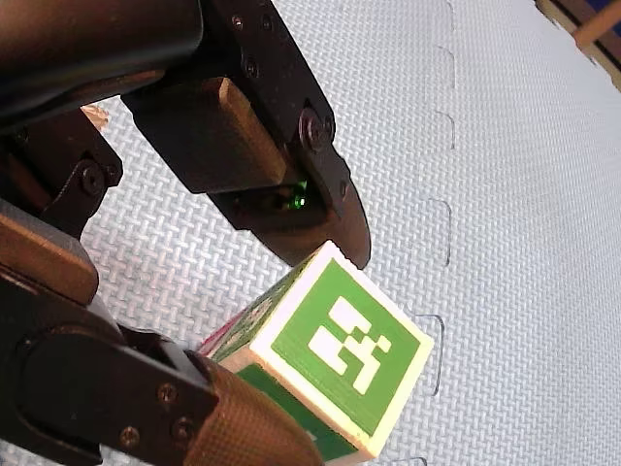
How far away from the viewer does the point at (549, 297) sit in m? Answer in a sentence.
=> The range from the camera to the point at (549, 297) is 0.345 metres.
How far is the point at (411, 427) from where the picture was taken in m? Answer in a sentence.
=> The scene depth at the point at (411, 427) is 0.256 metres.
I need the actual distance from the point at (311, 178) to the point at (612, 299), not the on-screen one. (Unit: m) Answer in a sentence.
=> Measured point to point, the point at (311, 178) and the point at (612, 299) are 0.352 metres apart.
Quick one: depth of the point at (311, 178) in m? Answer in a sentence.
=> Along the camera's viewing axis, the point at (311, 178) is 0.129 metres out.
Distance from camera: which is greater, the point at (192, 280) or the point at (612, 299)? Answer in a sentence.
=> Given the point at (192, 280) and the point at (612, 299), the farther one from the lens is the point at (612, 299).
